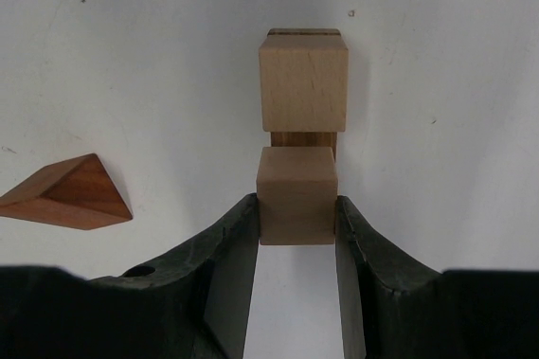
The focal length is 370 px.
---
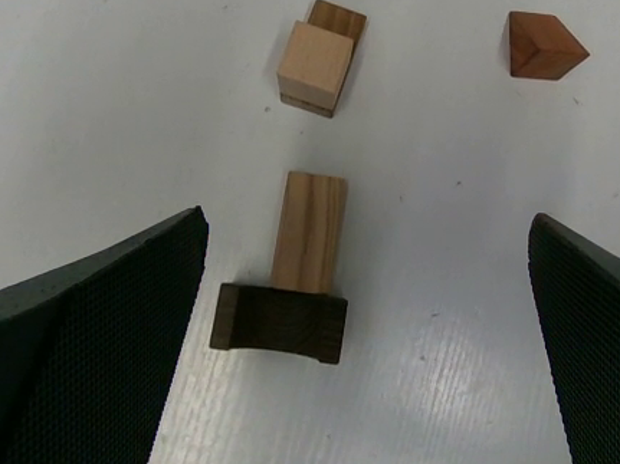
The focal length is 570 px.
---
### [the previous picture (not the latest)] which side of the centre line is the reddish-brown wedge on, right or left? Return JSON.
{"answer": "left"}

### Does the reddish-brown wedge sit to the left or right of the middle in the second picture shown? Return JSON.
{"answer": "right"}

